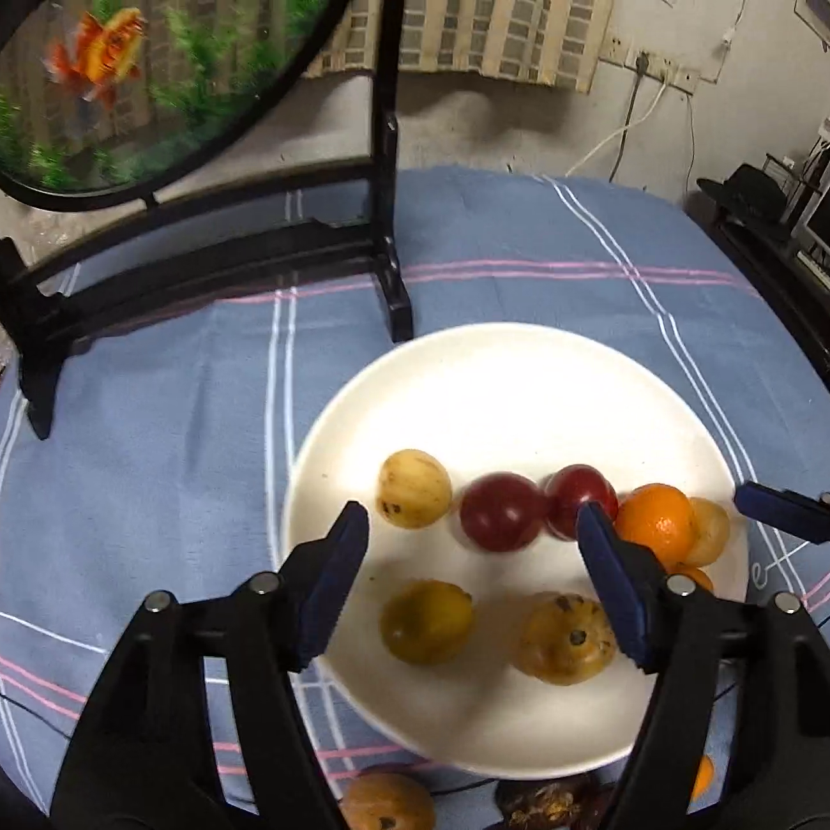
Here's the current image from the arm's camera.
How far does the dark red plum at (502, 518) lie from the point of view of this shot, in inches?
6.6in.

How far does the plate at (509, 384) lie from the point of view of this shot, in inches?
9.7in.

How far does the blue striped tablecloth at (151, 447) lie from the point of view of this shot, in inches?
7.6in.

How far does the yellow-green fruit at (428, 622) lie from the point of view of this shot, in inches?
5.5in.

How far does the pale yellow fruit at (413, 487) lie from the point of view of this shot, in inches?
7.1in.

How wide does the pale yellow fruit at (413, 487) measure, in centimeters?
3.6cm.

